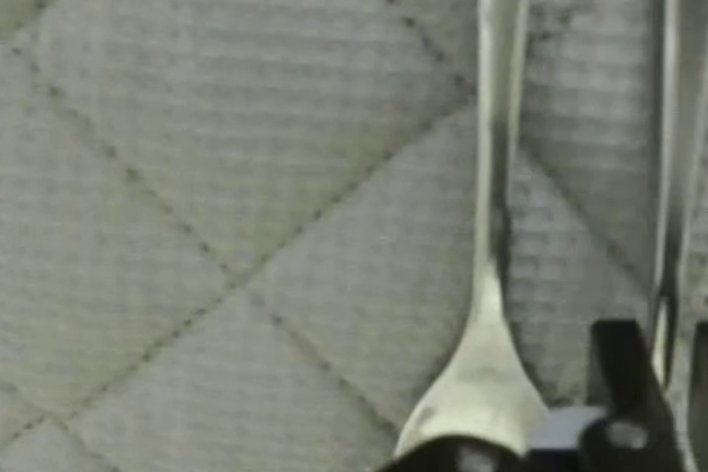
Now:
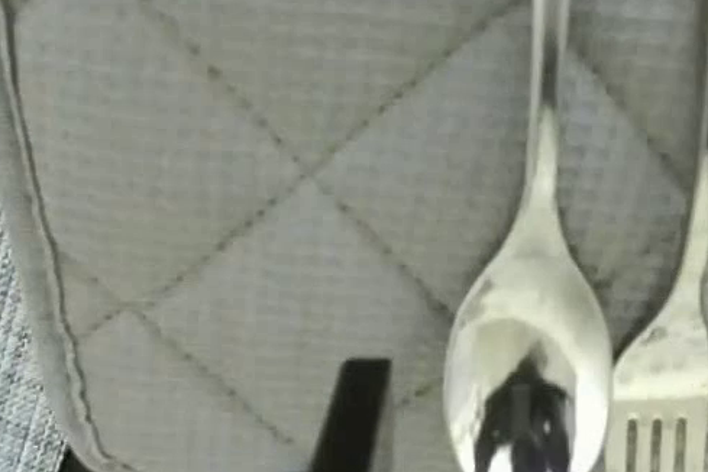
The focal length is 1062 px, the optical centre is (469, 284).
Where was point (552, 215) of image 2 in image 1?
[503, 328]
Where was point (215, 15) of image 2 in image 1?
[132, 113]
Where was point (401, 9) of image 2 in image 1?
[338, 108]
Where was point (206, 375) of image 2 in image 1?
out of view
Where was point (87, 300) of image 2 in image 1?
[5, 409]
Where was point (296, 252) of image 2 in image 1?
[226, 366]
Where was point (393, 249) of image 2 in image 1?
[333, 364]
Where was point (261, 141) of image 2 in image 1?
[186, 247]
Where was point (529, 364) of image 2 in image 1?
out of view
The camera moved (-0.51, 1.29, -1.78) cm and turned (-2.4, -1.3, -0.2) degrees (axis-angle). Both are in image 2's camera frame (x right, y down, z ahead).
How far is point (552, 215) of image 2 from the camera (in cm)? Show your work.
In image 1: (503, 328)
Lens distortion: small
With the camera's turn undone = (503, 328) rotated by (2.4, 1.3, 0.2) degrees = (527, 284)
Parallax in y = 284 - 215 = 69 px
Pixels from centre = 284 - 284 = 0 px
Depth = (focal length * move down - pixels from centre * move ahead) / parallax = (1062 * 1.29 - 0 * (-1.78)) / 69 = (1369.98 - 0) / 69 = 1369.98 / 69 = 19.9 cm
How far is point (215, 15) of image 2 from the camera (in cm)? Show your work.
In image 1: (132, 113)
Lens distortion: small
With the camera's turn undone = (132, 113) rotated by (2.4, 1.3, 0.2) degrees = (157, 67)
Parallax in x = 157 - 215 = -58 px
Pixels from centre = 157 - 469 = -312 px
Depth = (focal length * move right - pixels from centre * move ahead) / parallax = (1062 * (-0.51) - (-312) * (-1.78)) / (-58) = (-541.62 - 555.36) / (-58) = -1096.98 / (-58) = 18.9 cm
